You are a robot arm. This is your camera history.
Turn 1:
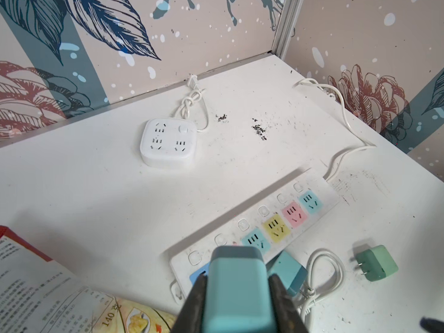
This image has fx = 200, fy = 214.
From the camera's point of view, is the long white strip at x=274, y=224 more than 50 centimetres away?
no

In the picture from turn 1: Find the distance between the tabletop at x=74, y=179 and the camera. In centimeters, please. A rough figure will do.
36

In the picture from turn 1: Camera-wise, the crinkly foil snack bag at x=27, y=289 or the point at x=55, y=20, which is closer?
crinkly foil snack bag at x=27, y=289

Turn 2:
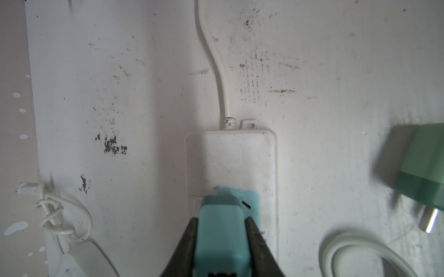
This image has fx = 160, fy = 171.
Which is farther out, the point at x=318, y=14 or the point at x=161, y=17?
point at x=161, y=17

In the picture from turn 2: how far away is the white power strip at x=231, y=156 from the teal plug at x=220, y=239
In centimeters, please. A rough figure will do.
6

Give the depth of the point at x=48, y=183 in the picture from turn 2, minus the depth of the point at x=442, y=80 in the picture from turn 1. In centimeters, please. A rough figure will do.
-12

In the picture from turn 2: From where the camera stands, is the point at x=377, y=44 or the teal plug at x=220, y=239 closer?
teal plug at x=220, y=239

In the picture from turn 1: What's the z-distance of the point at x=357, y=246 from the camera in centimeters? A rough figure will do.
34

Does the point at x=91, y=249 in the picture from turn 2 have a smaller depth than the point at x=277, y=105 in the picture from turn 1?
yes

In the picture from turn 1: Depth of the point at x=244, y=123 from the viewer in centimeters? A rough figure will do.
48

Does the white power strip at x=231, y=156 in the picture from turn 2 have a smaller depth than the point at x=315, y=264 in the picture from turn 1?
yes

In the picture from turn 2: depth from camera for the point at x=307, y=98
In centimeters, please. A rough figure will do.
13

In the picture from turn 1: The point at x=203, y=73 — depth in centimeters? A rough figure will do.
61

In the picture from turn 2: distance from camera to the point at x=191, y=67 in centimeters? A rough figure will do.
17

